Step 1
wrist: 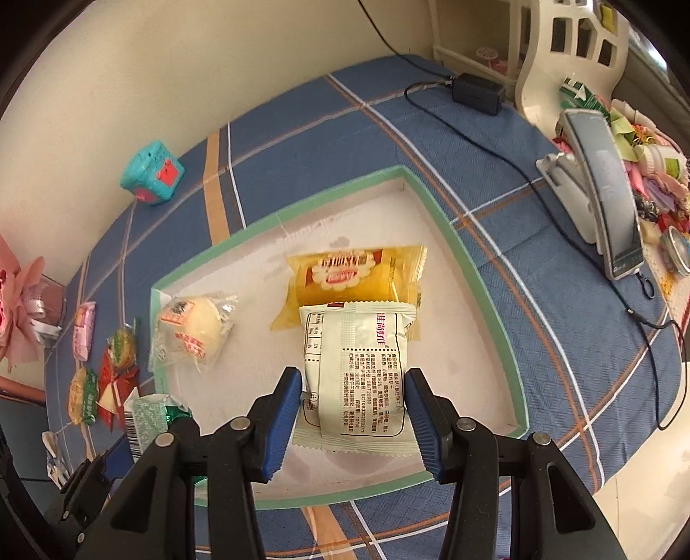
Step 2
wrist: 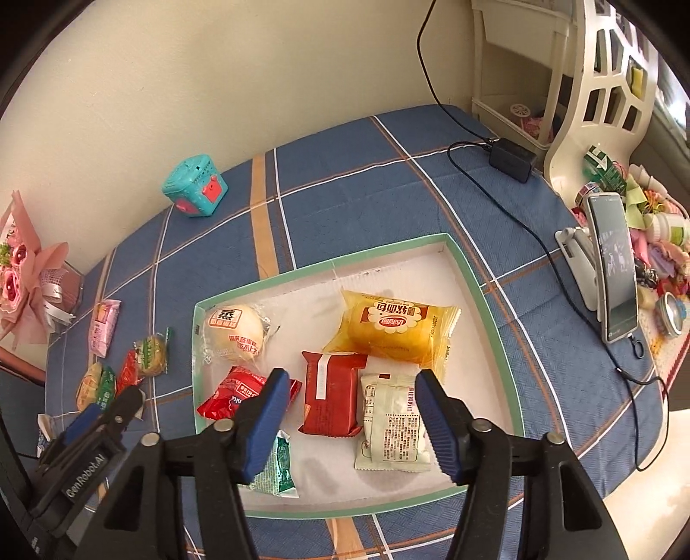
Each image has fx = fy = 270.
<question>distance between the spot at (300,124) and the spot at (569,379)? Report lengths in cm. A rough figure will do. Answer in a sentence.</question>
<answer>The 3D distance between the spot at (300,124) and the spot at (569,379) comes to 57 centimetres.</answer>
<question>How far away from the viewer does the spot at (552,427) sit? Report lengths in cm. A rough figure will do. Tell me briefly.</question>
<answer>The spot at (552,427) is at a depth of 18 centimetres.</answer>
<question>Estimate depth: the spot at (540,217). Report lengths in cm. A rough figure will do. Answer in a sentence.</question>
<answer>From the look of it, the spot at (540,217) is 27 centimetres from the camera.</answer>
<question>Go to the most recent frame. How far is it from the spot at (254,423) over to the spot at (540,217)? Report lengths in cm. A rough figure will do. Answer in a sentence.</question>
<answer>From the spot at (254,423) to the spot at (540,217) it is 37 centimetres.</answer>
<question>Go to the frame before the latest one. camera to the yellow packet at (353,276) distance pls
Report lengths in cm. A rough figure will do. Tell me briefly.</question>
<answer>The yellow packet at (353,276) sits 16 centimetres from the camera.</answer>
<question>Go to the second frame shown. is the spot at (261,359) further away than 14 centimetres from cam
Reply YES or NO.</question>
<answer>YES.</answer>
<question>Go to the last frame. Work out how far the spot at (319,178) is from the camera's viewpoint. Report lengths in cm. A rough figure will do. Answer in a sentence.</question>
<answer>Along the camera's viewing axis, the spot at (319,178) is 35 centimetres out.</answer>
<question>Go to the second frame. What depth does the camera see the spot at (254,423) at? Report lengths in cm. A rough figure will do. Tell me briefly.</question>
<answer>The spot at (254,423) is at a depth of 8 centimetres.</answer>
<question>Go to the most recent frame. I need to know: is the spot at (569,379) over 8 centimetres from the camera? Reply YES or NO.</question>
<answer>YES.</answer>
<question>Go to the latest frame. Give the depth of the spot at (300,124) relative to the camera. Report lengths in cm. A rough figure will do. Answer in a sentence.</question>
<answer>In camera coordinates, the spot at (300,124) has a depth of 42 centimetres.</answer>
